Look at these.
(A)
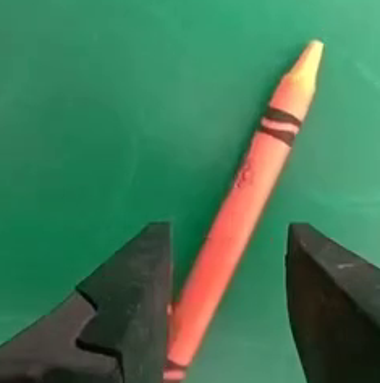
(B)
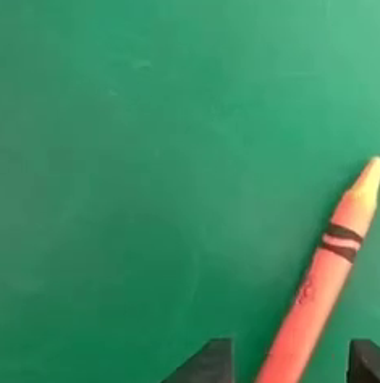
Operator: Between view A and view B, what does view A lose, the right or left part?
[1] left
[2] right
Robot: 1
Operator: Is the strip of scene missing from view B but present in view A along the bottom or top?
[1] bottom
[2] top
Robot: 1
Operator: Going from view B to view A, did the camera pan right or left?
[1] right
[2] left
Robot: 1
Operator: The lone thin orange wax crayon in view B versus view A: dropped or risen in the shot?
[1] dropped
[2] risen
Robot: 1
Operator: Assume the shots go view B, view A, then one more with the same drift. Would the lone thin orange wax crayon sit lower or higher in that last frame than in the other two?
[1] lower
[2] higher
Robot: 2
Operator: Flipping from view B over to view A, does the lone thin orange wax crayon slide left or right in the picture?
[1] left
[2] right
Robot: 1
